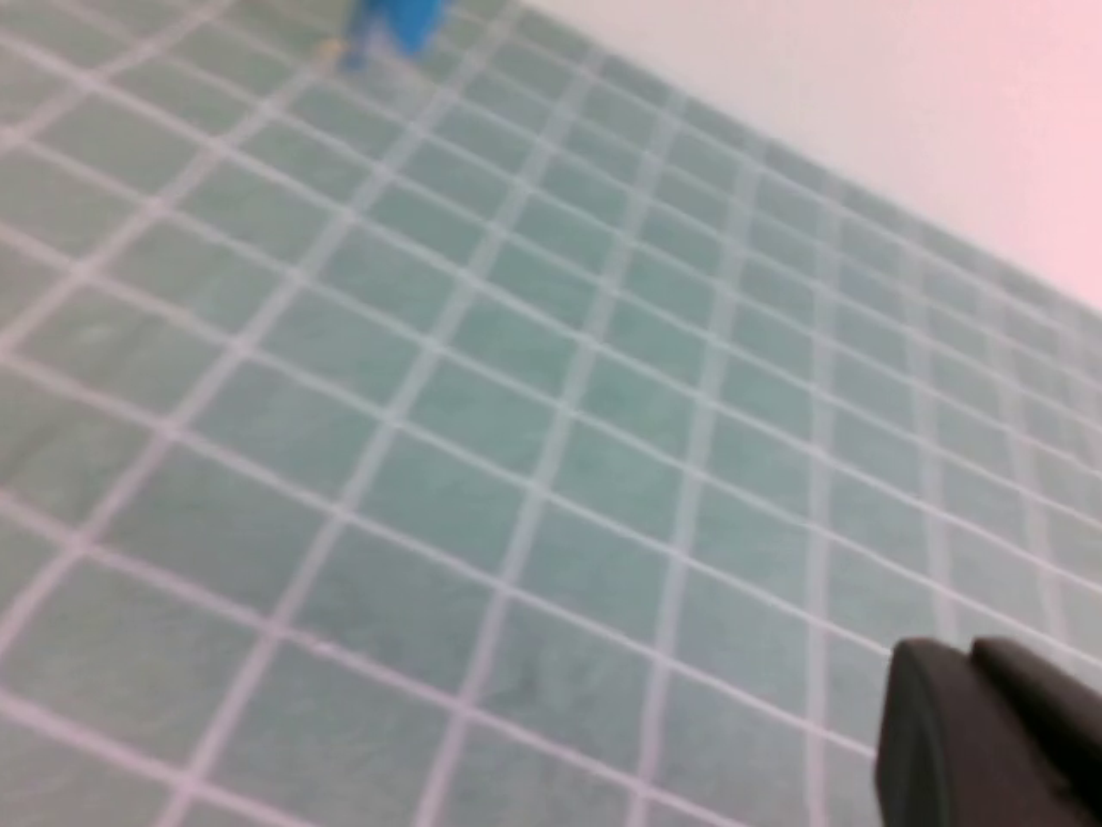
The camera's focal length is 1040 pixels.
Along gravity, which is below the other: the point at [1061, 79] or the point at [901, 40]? The point at [901, 40]
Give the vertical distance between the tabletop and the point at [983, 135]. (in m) ~0.052m
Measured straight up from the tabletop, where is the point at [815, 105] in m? ~0.025m
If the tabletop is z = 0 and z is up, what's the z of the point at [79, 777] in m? ~0.000m
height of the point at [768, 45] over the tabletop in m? ~0.039m
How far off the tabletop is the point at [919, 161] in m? ~0.025m
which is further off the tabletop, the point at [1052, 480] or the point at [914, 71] The point at [914, 71]
